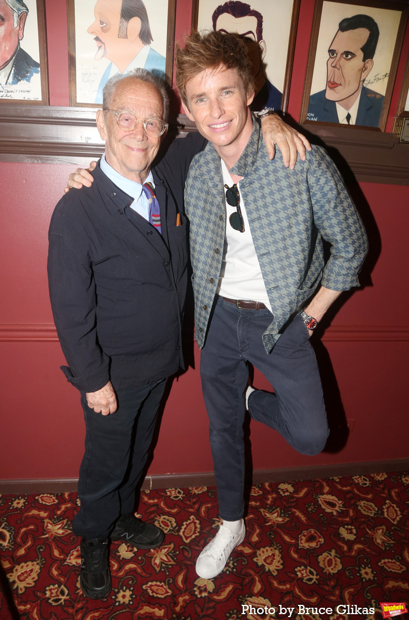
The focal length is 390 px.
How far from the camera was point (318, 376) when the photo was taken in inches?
69.1

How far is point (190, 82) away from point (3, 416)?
1.97 meters

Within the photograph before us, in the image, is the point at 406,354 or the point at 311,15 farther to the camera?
the point at 406,354

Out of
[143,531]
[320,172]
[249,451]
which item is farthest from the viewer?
[249,451]

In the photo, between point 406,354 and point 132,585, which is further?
point 406,354

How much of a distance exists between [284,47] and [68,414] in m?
2.25

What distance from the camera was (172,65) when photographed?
6.04 ft

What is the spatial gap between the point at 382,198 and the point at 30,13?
1915mm

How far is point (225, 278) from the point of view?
5.99 feet

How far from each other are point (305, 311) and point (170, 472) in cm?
143

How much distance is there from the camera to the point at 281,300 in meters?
1.66

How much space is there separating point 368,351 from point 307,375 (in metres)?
0.92

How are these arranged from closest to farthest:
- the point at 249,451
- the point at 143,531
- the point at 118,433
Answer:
the point at 118,433 < the point at 143,531 < the point at 249,451

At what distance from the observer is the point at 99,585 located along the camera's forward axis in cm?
186

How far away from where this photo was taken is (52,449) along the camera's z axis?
2336 mm

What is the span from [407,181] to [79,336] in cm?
190

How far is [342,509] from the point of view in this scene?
7.82ft

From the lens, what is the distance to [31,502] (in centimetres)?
232

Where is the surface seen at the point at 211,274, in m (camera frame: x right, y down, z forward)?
(0.03, -0.16, 1.73)

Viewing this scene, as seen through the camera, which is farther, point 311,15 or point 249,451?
point 249,451

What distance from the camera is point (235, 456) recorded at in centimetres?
200

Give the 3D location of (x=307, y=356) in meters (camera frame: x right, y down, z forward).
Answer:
(0.46, 0.21, 1.76)

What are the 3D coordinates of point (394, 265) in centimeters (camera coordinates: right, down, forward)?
(112, -26, 231)
